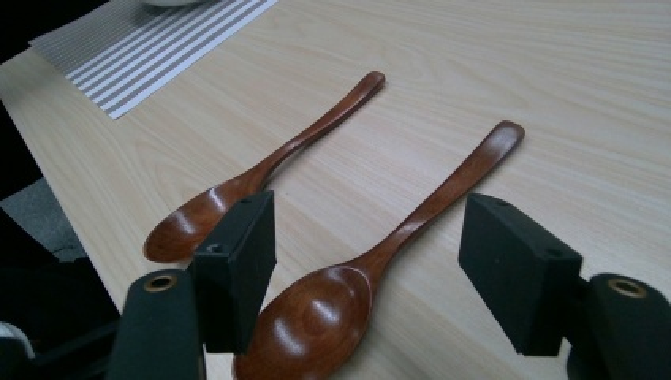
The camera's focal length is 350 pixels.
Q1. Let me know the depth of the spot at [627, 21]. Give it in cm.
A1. 22.1

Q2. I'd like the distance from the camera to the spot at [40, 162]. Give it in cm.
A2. 29.2

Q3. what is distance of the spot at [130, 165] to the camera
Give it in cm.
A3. 26.0

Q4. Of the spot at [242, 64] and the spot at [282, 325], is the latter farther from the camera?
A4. No.

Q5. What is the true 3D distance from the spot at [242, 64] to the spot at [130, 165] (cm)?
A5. 12.8

